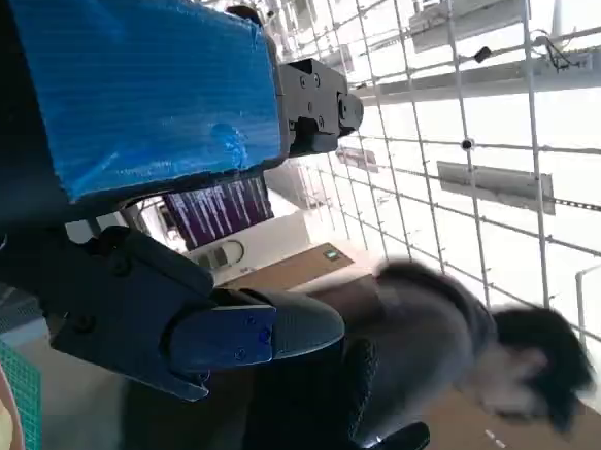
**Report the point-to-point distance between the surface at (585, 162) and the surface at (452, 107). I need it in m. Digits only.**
1.08

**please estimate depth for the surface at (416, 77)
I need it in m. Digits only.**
3.38

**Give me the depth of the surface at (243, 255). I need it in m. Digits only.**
4.82

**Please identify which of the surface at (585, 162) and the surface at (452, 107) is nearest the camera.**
surface at (585, 162)

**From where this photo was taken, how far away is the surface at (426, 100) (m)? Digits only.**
3.40

